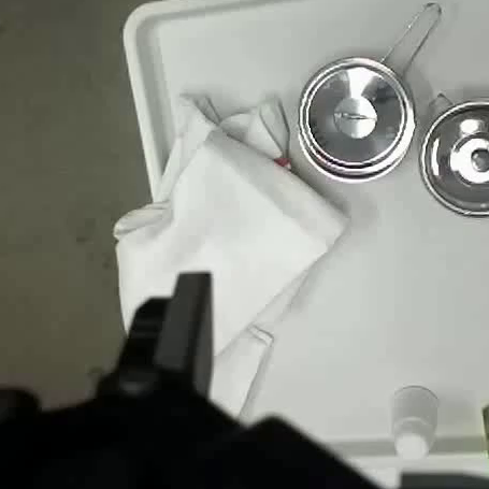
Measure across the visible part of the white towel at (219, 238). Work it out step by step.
Physical size ≈ 15.1 cm
Edge pixels: (154, 202), (300, 283)
Apparent size = √((300 − 154)² + (283 − 202)²) = 167 px
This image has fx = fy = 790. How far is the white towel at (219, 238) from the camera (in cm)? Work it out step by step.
Depth = focal length × physical size ÷ apparent size = 790 × 15.1 ÷ 167 = 71.4 cm
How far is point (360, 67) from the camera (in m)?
0.650
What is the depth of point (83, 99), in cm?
157.0
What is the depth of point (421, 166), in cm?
66.3
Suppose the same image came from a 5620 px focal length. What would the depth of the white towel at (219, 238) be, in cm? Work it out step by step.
Depth = focal length × physical size ÷ apparent size = 5620 × 15.1 ÷ 167 = 508.2 cm
